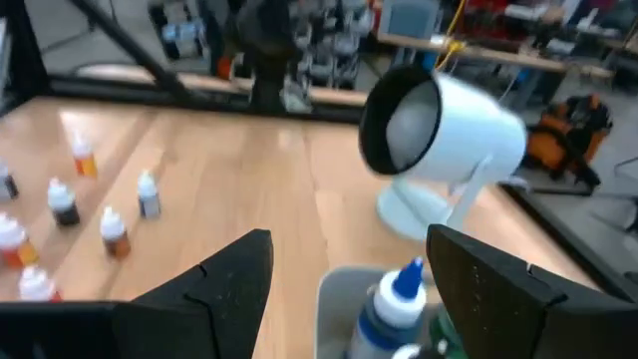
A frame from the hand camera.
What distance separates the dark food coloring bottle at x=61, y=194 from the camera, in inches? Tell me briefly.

From the viewpoint of this photo, the dark food coloring bottle at x=61, y=194 is 11.5in away.

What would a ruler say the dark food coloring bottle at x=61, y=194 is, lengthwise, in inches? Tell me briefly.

Physically, the dark food coloring bottle at x=61, y=194 is about 1.9in in length.

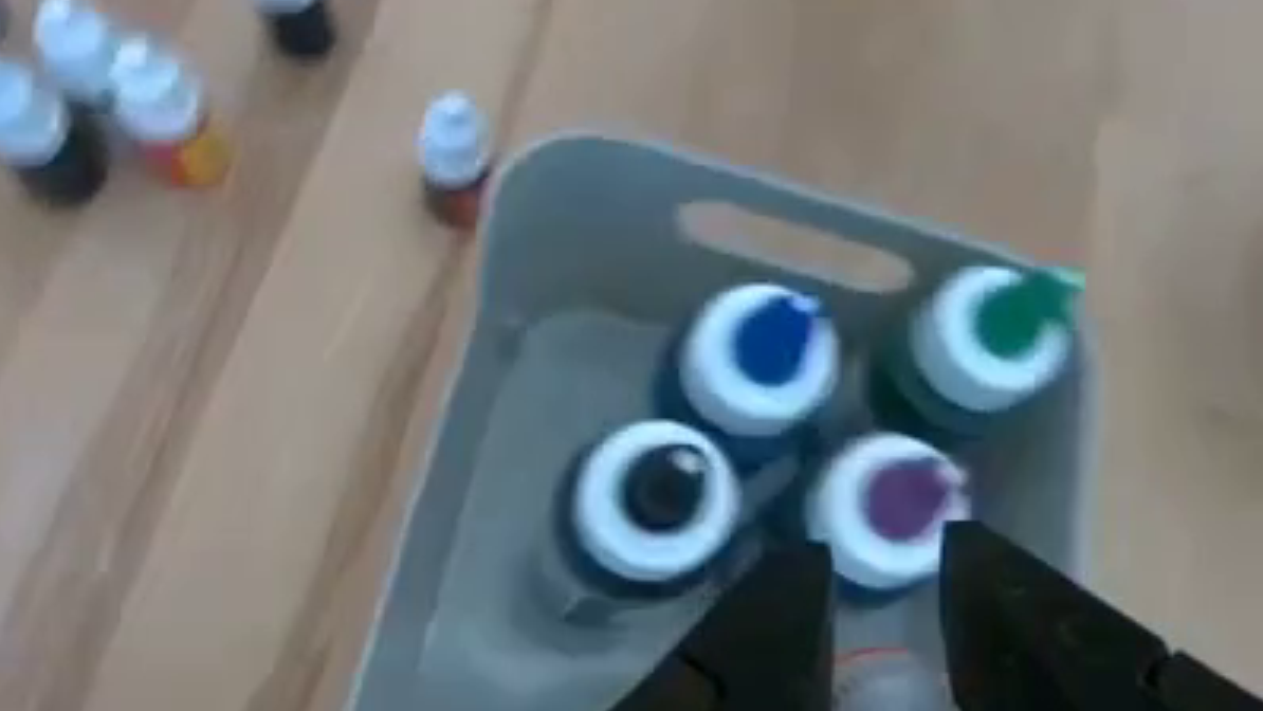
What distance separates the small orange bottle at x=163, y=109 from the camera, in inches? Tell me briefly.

From the viewpoint of this photo, the small orange bottle at x=163, y=109 is 9.5in away.

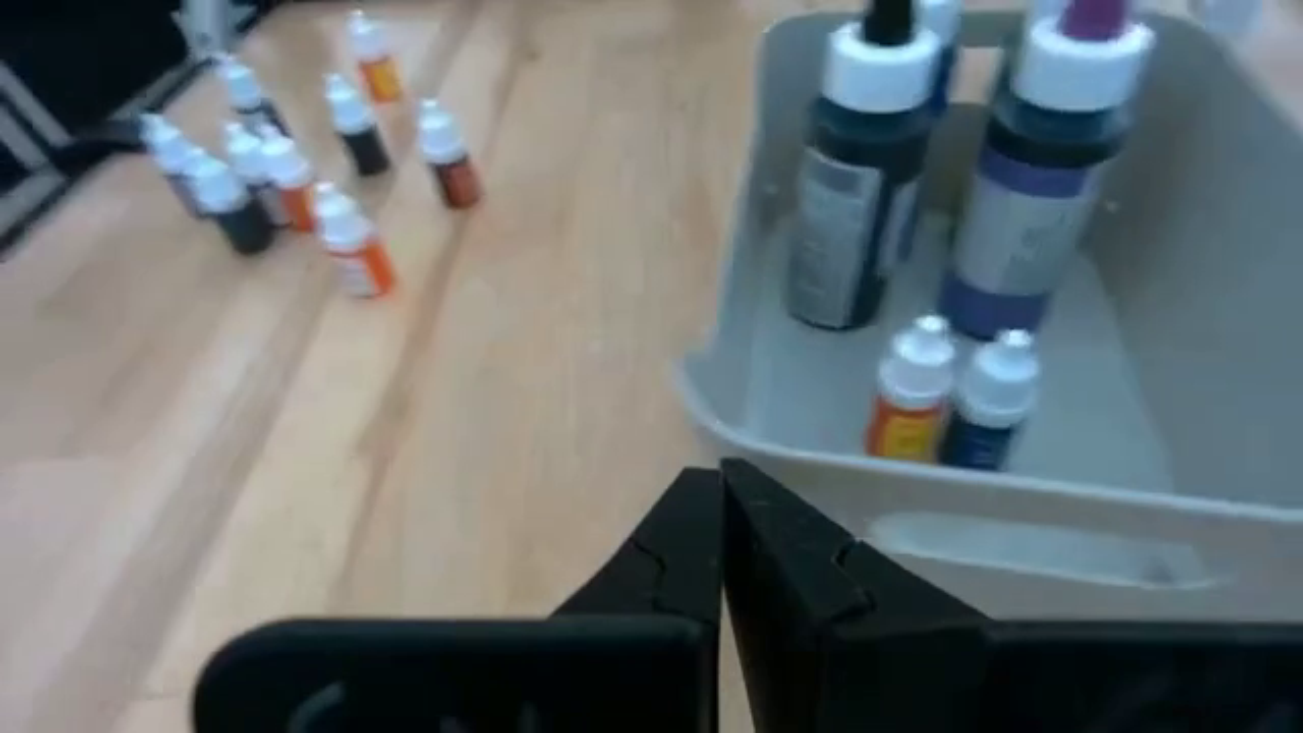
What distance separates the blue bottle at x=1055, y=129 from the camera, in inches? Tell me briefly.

From the viewpoint of this photo, the blue bottle at x=1055, y=129 is 6.8in away.

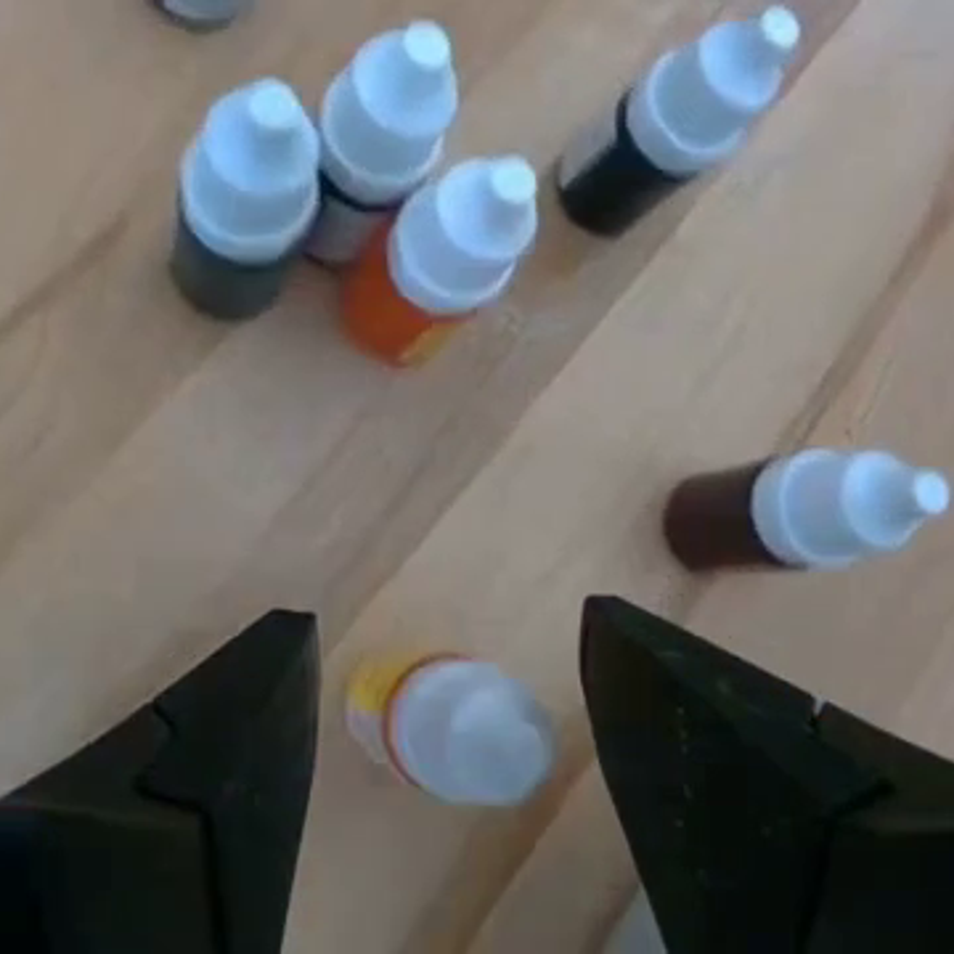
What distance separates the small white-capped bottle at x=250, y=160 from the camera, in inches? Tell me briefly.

From the viewpoint of this photo, the small white-capped bottle at x=250, y=160 is 4.1in away.

